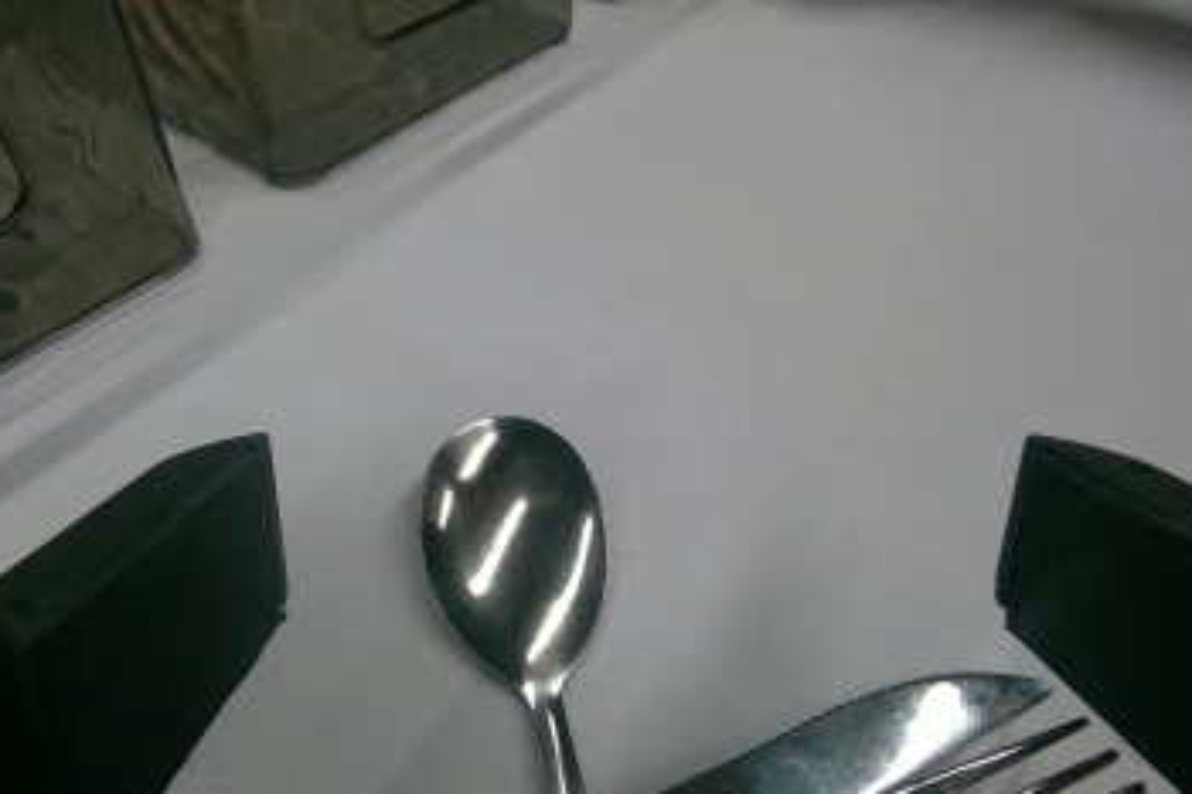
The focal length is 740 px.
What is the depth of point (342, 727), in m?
0.124
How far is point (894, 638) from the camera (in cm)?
14.4
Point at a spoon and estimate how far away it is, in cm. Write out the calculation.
Position in the image: (515, 536)
Opposite edges: (447, 616), (594, 616)
Size in the image = 594 − 447 = 147 px
Actual size ≈ 2.7 cm
Distance from the camera = focal length × actual size / size in the image = 740 × 2.7 / 147 = 13.6 cm
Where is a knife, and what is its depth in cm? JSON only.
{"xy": [846, 758], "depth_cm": 12.5}
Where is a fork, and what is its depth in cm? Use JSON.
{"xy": [979, 768], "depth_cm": 12.7}
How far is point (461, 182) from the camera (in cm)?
22.8
